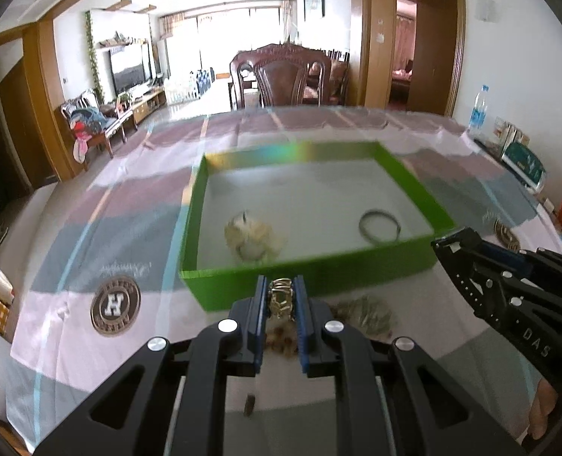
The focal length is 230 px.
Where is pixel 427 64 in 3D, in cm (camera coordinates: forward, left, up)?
(199.1, -193.7, 213.8)

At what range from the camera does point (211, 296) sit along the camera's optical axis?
193 millimetres

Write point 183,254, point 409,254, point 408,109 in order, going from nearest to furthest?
point 183,254 < point 409,254 < point 408,109

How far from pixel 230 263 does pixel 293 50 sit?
3.224 feet

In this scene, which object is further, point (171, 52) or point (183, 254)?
point (171, 52)

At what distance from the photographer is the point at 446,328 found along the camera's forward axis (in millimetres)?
189

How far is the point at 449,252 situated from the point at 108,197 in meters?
0.53

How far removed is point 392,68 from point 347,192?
225.4cm

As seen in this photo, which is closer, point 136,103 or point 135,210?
point 135,210

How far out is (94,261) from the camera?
259 millimetres

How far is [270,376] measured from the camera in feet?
0.57

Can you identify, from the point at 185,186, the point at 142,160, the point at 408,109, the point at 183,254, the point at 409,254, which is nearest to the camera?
the point at 183,254

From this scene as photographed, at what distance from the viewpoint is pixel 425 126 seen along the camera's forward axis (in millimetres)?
616

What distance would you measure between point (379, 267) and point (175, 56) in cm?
591.7

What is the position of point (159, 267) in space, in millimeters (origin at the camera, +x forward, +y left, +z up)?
(258, 150, -50)

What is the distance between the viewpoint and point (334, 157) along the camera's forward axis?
0.34 m

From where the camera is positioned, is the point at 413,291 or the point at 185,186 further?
the point at 185,186

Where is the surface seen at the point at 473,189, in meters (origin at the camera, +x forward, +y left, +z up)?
(0.361, -0.411, 0.080)

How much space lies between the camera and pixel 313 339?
7.2 centimetres

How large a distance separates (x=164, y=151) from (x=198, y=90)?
442.1cm

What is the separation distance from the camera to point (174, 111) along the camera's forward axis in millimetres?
3386

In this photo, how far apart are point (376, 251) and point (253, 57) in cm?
99.6

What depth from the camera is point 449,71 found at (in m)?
1.69
